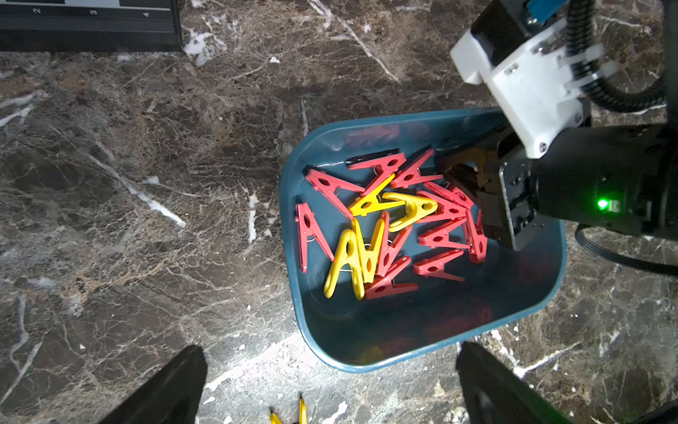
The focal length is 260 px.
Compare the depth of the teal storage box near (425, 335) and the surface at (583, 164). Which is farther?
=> teal storage box near (425, 335)
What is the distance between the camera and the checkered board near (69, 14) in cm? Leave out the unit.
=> 16.5
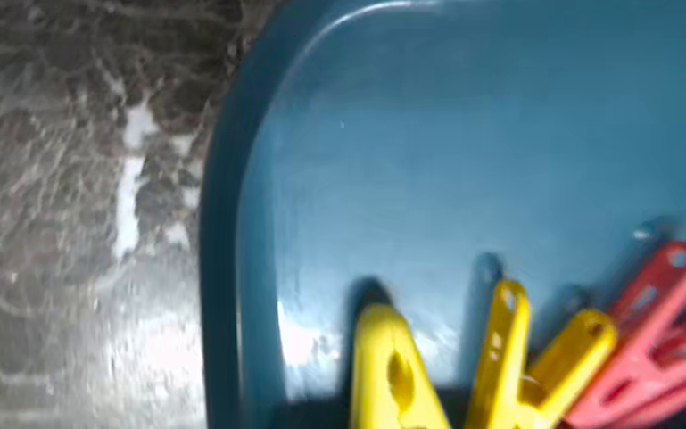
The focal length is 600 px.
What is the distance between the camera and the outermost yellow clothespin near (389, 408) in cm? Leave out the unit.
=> 16.6
